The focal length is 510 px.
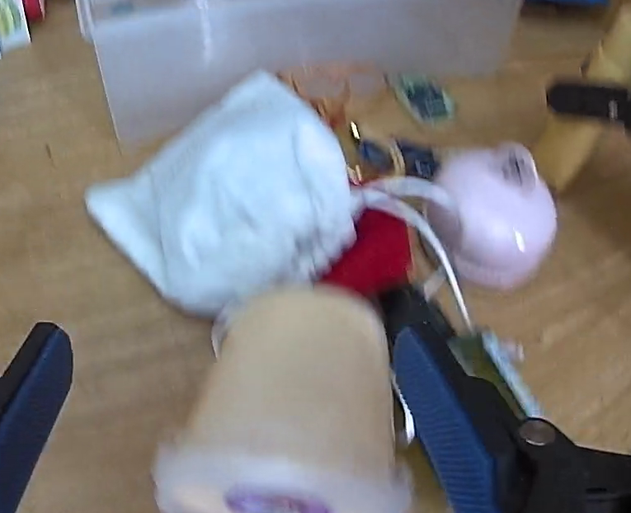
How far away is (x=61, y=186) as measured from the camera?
222 millimetres

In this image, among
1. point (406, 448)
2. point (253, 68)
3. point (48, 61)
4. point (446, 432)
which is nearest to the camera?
point (446, 432)

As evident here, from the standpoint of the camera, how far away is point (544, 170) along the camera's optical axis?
0.822 ft

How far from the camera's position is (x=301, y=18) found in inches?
8.74

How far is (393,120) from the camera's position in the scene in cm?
28.3

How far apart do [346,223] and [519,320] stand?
96 millimetres

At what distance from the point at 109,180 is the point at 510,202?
18.4 centimetres

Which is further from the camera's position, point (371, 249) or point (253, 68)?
point (253, 68)

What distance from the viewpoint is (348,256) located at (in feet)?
0.595

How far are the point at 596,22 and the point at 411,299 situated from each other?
446 millimetres

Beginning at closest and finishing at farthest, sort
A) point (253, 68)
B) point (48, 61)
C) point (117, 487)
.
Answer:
point (117, 487) → point (253, 68) → point (48, 61)

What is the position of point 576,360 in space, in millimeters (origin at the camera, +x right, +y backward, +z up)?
(118, -203, -48)

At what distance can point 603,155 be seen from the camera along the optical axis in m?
0.296

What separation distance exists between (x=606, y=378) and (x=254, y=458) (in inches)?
6.94

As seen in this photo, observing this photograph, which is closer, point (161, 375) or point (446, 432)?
point (446, 432)

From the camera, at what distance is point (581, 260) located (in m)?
0.238

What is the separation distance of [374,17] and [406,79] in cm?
5.8

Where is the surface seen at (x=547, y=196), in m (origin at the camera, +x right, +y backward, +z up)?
(0.103, -0.206, 0.023)

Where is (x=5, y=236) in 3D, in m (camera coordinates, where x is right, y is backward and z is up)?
(-0.140, -0.200, 0.006)

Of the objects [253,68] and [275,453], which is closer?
[275,453]

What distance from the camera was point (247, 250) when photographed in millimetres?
168

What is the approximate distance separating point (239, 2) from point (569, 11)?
40.7 cm

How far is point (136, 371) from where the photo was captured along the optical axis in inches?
6.93
